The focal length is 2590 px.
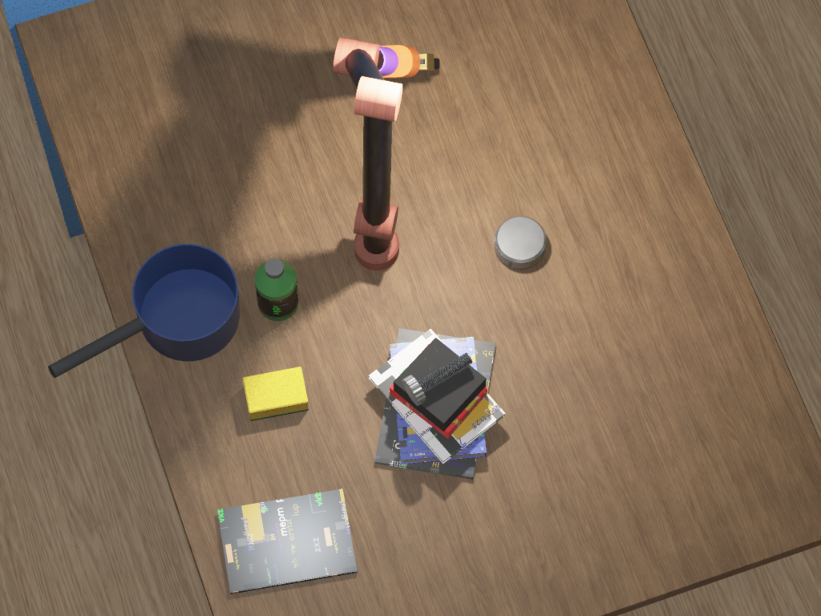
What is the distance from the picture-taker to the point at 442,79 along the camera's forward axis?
14.460 feet

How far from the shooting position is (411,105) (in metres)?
4.388

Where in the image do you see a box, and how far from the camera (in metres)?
(444, 392), 4.075 metres

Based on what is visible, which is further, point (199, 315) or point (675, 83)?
point (675, 83)

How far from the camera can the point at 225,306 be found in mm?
4241

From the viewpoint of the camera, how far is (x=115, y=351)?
5.171 metres

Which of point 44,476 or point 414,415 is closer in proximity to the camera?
point 414,415

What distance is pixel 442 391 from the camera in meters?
4.075

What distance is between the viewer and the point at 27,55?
4.422m

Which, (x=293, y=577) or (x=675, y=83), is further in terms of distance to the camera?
(x=675, y=83)

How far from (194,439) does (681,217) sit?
890 millimetres

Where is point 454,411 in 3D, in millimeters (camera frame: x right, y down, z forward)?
(70, 163, 4063)

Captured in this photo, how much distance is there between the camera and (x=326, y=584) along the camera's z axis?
13.338 ft

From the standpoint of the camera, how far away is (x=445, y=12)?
445.7 cm

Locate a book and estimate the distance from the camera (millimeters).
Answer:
(286, 541), 4082 millimeters

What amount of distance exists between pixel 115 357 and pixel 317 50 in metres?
1.010

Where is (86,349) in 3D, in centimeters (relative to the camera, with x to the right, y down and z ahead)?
(-51.3, 6.5, 409.4)

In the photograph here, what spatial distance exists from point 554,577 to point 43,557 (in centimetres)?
132.4

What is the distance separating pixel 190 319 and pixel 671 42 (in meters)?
1.619
